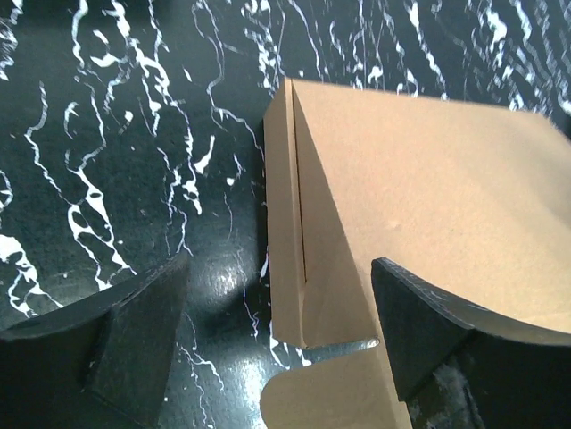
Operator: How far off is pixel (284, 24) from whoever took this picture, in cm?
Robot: 32 cm
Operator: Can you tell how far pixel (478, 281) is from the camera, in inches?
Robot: 7 in
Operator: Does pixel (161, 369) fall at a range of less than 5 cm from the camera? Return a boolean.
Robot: false
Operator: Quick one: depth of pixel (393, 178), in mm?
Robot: 212 mm
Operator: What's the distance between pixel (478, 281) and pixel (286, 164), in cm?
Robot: 13 cm
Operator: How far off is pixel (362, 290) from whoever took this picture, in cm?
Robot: 16 cm
